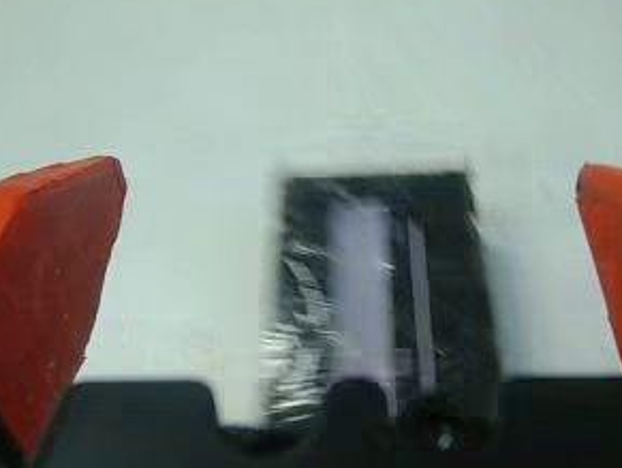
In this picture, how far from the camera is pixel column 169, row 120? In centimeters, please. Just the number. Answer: 25
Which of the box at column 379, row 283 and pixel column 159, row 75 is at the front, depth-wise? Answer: box at column 379, row 283
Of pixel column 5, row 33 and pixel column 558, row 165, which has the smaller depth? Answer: pixel column 558, row 165
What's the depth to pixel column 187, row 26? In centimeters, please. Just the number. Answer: 29
